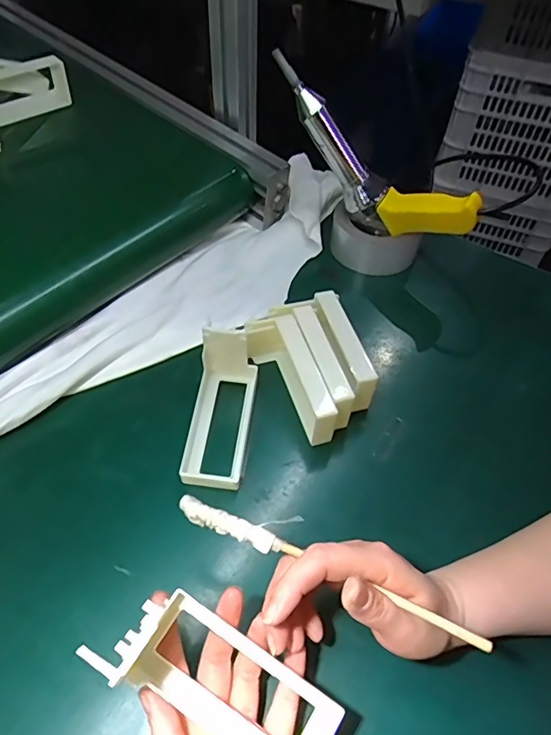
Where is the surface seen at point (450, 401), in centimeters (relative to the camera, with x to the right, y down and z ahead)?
(18.1, 3.6, 51.8)

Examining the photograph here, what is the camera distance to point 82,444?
449mm

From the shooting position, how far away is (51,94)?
24.30 inches

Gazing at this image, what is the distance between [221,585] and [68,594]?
0.118 m

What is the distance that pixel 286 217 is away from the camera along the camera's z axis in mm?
626

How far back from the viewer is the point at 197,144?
2.051 feet

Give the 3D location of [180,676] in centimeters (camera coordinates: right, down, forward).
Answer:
(-5.7, 18.5, 29.0)

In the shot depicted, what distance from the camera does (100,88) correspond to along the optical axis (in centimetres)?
70.6

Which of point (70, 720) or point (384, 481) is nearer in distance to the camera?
point (70, 720)

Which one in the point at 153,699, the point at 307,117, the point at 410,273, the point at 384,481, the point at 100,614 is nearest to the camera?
the point at 153,699

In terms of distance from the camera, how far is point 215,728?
0.921ft

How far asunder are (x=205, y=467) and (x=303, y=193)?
1.241 ft

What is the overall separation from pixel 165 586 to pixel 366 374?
0.248 metres

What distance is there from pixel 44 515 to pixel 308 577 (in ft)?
0.826

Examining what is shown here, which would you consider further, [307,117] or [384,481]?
[307,117]

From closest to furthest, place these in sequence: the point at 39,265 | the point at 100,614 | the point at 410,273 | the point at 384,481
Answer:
the point at 100,614, the point at 384,481, the point at 410,273, the point at 39,265

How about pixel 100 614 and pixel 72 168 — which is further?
pixel 72 168

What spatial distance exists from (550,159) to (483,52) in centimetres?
28.2

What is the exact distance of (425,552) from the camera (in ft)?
1.325

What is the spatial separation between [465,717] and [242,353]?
32.7cm

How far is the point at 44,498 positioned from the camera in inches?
16.54

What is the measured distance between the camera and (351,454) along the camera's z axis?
45.6 cm

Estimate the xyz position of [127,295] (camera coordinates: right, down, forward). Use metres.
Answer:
(-0.159, -0.077, 0.538)
